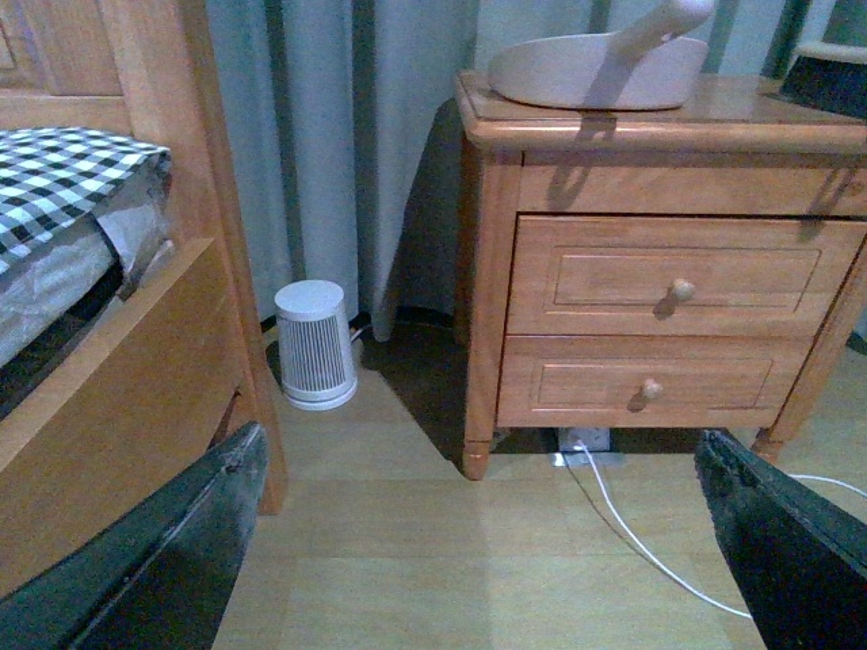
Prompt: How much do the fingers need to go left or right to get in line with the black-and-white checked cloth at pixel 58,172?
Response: 0.266m to the left to line up with the black-and-white checked cloth at pixel 58,172.

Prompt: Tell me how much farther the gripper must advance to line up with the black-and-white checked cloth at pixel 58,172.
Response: Around 0.297m forward.

